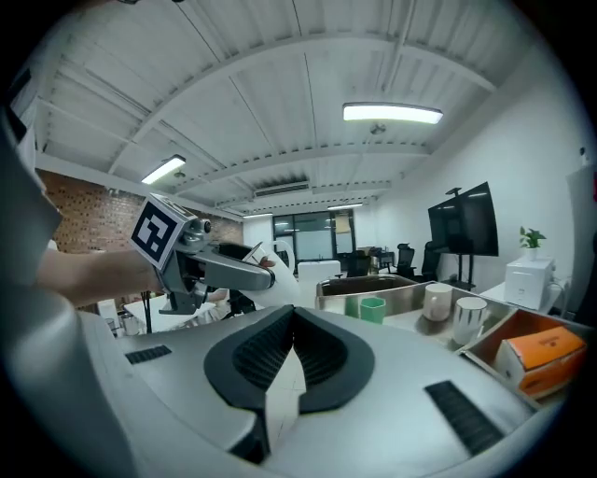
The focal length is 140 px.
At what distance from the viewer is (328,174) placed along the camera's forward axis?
3.054 meters

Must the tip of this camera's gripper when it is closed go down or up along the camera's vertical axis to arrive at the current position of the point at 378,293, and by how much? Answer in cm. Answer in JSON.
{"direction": "down", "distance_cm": 13.3}

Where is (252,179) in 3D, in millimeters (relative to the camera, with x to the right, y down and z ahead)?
(-998, -1359, 3129)

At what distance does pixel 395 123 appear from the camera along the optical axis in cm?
140.9

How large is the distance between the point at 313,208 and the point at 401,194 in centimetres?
248.3

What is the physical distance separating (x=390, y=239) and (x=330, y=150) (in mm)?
3127

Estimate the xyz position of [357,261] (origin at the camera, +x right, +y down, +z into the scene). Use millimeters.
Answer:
(1235, 484, 2605)

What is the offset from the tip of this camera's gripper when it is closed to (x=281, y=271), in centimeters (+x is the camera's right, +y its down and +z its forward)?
(-1.0, -1.0, 6.7)

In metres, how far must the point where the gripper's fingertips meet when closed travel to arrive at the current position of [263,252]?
0.081

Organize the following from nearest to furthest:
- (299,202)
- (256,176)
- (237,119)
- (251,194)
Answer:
(237,119)
(256,176)
(251,194)
(299,202)

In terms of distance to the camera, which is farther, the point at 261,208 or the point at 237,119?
the point at 261,208

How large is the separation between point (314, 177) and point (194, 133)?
2607 millimetres

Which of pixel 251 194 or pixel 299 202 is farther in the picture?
pixel 299 202

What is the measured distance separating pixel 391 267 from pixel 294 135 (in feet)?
11.487

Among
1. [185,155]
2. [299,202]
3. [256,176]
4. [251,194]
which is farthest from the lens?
[299,202]

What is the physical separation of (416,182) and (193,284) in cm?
360.5

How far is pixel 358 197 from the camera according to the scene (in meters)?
4.080

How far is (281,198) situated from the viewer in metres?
4.070

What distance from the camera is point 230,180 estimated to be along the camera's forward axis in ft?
9.531

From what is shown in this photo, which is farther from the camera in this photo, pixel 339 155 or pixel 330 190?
pixel 330 190

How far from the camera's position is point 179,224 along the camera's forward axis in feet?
0.410

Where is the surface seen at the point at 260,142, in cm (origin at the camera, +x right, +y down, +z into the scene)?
(-52.4, -147.0, 191.9)

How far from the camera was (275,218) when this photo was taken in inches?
177.16

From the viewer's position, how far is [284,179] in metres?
3.255

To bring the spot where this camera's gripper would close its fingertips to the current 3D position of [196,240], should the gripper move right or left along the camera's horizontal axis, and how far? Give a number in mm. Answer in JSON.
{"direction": "left", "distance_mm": 116}

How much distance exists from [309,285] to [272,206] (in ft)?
8.645

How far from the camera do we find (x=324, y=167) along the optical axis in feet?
9.113
